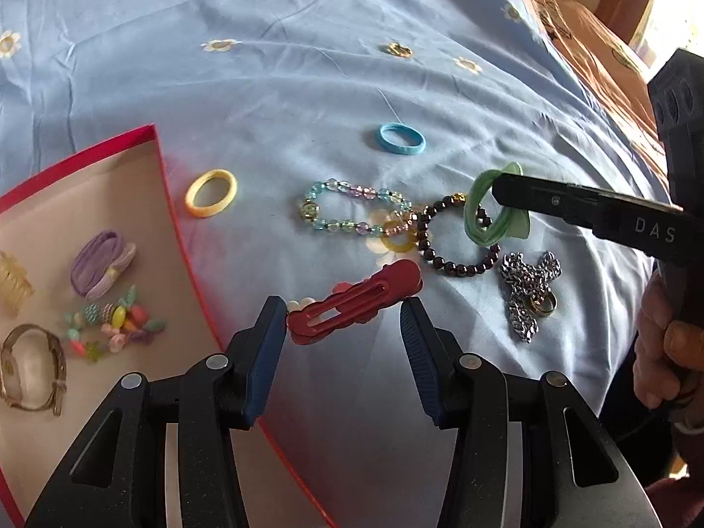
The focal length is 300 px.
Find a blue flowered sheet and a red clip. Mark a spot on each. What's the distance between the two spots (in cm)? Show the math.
Blue flowered sheet: pixel (235, 28), depth ≈ 31.2 cm
Red clip: pixel (399, 280), depth ≈ 12.1 cm
Offset in the image plane ≈ 32.4 cm
Depth offset = 31.2 - 12.1 = 19.1 cm
Total distance = √(offset in the image plane² + depth offset²) = √(32.4² + 19.1²) = 37.6 cm
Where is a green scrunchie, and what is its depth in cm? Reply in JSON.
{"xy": [513, 222], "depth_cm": 15.6}
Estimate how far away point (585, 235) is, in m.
0.199
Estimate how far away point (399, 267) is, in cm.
12.3
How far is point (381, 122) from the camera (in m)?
0.250
